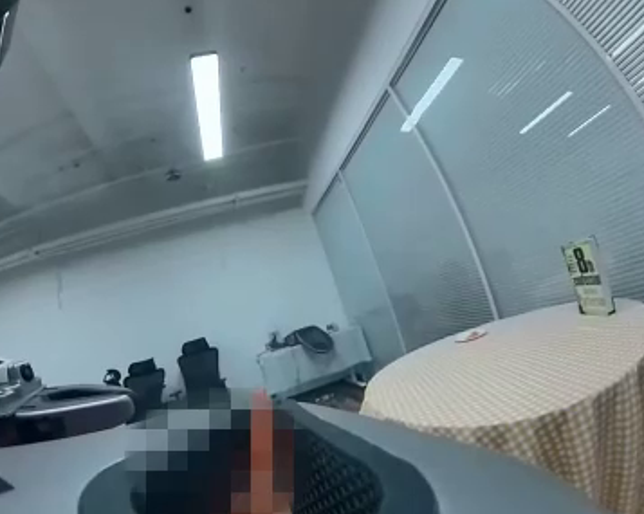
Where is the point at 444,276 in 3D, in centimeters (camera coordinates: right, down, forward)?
(86.5, 13.3, 190.8)

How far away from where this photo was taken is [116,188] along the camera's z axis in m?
3.131

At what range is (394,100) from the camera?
1.866m

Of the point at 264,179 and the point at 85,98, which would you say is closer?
the point at 85,98

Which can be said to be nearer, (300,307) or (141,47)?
(141,47)

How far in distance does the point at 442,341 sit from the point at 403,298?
3.524 feet

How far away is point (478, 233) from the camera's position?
62.35 inches

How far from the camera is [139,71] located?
203.7 centimetres

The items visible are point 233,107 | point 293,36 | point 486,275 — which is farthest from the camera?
point 233,107

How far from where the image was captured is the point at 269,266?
3.705 metres

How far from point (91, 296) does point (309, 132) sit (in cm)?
364.4

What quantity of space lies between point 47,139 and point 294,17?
3.062 metres

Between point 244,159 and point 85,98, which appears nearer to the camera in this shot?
point 85,98

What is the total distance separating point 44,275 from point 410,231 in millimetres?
4709

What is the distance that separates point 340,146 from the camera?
8.854 ft

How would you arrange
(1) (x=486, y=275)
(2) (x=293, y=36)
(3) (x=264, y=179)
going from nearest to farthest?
1. (1) (x=486, y=275)
2. (2) (x=293, y=36)
3. (3) (x=264, y=179)

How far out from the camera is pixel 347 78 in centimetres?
224.3

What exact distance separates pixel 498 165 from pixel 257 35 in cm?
246.6

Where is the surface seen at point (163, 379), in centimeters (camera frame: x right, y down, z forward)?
(-164.1, 131.7, 240.1)

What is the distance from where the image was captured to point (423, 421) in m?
0.598

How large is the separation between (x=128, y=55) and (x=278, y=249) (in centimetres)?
293.5

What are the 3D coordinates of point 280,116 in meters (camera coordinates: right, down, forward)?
(-0.498, -1.896, 3.432)

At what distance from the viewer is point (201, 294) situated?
3327 mm
